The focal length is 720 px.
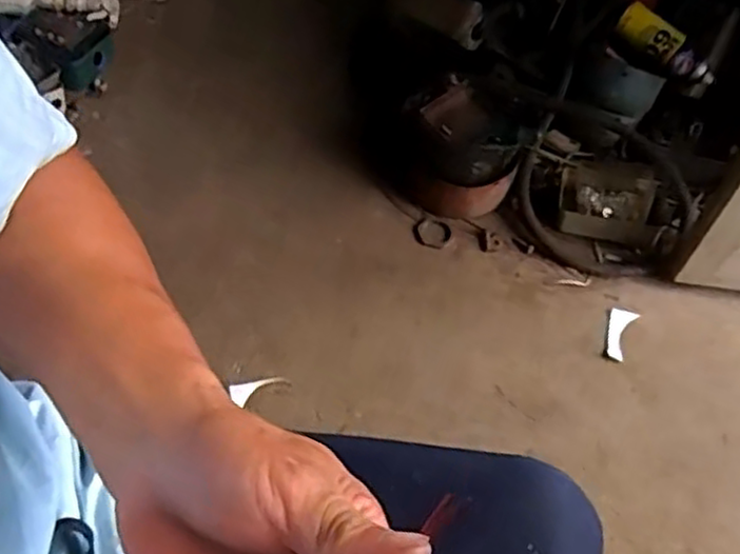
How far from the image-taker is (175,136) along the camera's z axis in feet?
4.38

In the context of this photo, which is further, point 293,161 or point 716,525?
point 293,161

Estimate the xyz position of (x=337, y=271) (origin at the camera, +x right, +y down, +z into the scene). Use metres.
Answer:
(-0.049, -0.009, 1.100)

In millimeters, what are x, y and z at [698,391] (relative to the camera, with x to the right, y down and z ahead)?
(464, 162, 1020)

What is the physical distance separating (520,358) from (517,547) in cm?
60.5

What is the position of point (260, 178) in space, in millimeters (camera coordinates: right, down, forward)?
(-189, -171, 1255)

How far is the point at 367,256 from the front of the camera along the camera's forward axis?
1.12 m

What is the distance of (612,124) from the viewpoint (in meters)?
1.19

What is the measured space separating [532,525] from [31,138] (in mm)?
356

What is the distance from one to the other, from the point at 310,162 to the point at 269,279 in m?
0.27

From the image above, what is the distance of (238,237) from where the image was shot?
1.18 m

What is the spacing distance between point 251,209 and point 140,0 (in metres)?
0.58

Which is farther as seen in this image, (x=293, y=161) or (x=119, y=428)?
(x=293, y=161)

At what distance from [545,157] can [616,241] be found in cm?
18.7

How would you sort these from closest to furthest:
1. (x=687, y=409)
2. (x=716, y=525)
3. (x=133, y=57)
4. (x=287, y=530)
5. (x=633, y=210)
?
(x=287, y=530) → (x=716, y=525) → (x=687, y=409) → (x=633, y=210) → (x=133, y=57)

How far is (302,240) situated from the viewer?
1.14 metres

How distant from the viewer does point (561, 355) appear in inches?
41.01

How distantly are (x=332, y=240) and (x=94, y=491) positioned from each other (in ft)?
2.34

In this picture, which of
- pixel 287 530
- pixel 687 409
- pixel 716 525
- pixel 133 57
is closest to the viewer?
pixel 287 530

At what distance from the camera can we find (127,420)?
30.3 cm

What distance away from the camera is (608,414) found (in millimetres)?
989

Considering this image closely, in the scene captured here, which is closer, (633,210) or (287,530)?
(287,530)

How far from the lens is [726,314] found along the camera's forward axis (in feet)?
3.60
